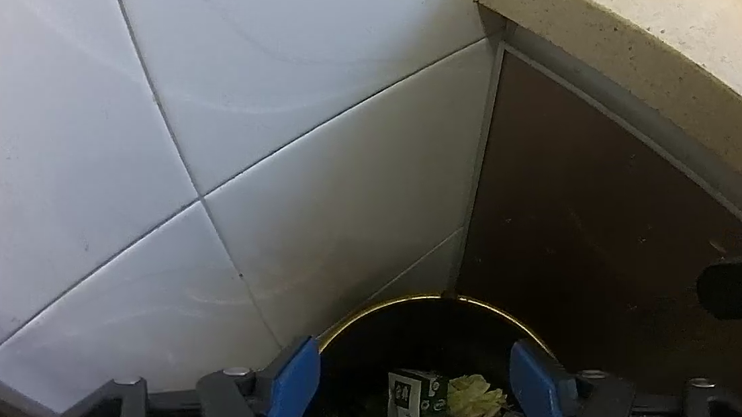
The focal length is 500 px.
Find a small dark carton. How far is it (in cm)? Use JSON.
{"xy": [415, 397], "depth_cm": 49.3}
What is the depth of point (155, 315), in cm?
28.4
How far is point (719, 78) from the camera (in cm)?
20.7
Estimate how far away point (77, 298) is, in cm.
22.8
